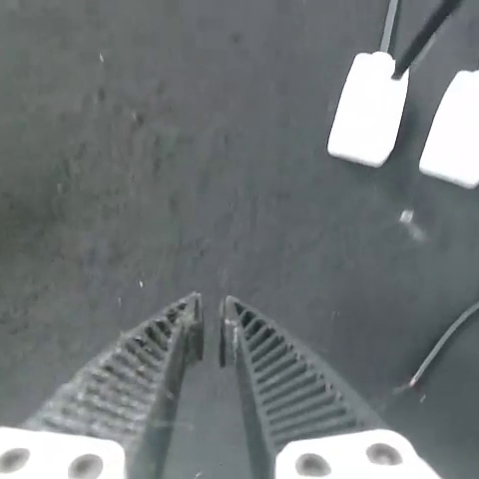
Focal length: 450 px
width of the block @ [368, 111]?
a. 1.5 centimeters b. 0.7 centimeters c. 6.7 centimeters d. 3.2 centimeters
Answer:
d
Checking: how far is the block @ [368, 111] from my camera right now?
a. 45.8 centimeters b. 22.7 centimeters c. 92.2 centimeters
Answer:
b
